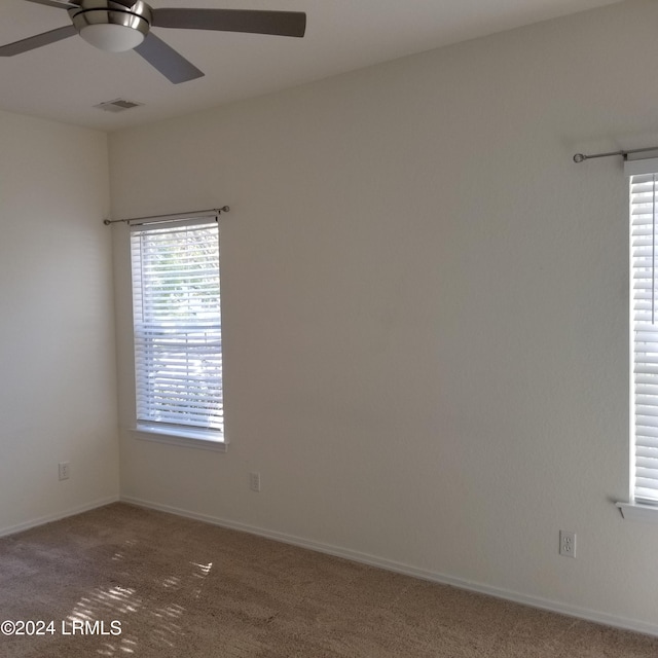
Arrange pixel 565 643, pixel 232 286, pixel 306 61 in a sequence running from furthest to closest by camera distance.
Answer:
pixel 232 286 > pixel 306 61 > pixel 565 643

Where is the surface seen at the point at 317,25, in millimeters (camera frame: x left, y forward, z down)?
(53, 2770, -1366)

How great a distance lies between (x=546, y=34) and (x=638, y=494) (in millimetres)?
2086

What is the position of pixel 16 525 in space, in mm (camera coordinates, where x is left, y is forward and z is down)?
(2051, 4047, 1294)

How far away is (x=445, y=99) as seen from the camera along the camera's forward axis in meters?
3.08

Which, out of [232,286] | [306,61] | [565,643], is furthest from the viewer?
[232,286]

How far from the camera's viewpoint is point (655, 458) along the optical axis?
264 centimetres

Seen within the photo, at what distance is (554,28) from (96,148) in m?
3.24

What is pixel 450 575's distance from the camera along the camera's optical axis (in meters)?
3.15

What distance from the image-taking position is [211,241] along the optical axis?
407cm

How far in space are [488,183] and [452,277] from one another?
48cm

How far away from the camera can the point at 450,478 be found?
3.14 m

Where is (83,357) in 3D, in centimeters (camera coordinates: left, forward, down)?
(177, 446, 20)

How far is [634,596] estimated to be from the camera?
8.78ft

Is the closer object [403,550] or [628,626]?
[628,626]

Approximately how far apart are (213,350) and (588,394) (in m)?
2.35

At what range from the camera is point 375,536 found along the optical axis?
134 inches

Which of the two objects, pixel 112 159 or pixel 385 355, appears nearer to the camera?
pixel 385 355

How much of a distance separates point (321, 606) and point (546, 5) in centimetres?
289

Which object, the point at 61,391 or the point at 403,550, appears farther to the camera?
the point at 61,391

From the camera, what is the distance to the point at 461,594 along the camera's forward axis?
120 inches

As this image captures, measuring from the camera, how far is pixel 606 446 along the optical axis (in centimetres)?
272

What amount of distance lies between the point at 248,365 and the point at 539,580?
2.04 metres
